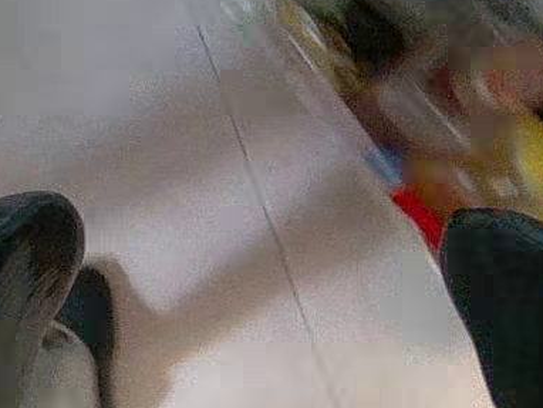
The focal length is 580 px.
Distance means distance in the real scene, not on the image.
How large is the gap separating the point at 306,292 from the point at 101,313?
0.231 m

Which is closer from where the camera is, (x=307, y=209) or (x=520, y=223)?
(x=520, y=223)

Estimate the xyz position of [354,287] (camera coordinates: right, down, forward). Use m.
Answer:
(0.094, 0.096, 0.684)

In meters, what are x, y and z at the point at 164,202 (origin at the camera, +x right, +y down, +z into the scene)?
(-0.122, -0.002, 0.644)

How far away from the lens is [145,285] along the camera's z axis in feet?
2.121

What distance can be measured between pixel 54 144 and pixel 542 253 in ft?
2.008

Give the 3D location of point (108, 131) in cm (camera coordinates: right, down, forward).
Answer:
(-18.3, -8.1, 62.9)

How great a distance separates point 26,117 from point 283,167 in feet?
0.960

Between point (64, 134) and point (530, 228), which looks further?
point (64, 134)

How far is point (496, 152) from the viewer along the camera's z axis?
0.323 meters

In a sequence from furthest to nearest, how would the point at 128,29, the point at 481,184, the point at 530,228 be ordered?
the point at 128,29, the point at 481,184, the point at 530,228

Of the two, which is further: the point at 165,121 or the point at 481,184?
the point at 165,121

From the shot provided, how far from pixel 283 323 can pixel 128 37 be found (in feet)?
1.202

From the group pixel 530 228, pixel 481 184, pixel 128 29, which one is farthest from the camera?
pixel 128 29

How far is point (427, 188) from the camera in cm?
35.6

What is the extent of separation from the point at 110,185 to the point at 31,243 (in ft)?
1.888

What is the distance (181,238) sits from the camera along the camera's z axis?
0.650 meters

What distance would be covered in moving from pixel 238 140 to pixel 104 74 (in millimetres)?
166

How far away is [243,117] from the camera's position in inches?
25.58

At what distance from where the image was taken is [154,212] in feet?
2.110

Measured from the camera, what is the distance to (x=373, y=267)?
686mm

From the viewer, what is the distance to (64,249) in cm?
9.5

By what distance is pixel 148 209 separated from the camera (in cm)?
64.2
